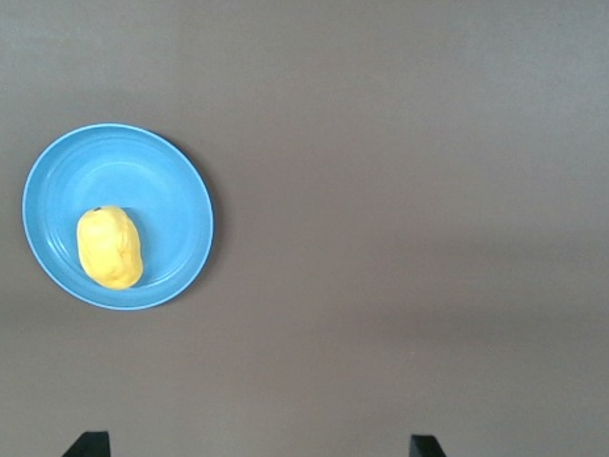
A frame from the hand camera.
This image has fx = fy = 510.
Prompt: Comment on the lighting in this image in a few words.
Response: Soft and fairly dim

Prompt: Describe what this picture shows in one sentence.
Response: A lumpy yellow object sits on a blue plate on a plain grey-brown surface, with two dark gripper tips at the bottom edge.

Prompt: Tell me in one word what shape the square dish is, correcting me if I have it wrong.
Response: Round

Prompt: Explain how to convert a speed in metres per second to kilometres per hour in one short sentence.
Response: Multiply the speed in metres per second by 3.6.

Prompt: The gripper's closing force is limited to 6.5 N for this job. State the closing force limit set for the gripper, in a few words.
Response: 6.5 N

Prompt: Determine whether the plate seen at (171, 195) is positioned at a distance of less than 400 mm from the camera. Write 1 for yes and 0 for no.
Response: 0

